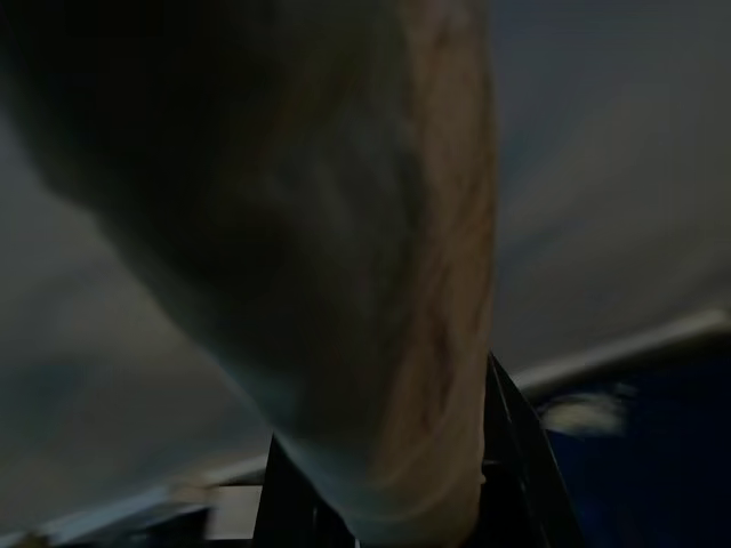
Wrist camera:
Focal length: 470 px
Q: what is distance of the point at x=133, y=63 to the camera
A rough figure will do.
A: 3 inches.
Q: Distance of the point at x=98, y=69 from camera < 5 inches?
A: Yes.
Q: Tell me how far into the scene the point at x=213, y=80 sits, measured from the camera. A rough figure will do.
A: 3 inches.
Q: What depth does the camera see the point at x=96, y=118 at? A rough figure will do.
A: 3 inches.
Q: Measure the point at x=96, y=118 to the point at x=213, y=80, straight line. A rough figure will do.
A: 1 inch.
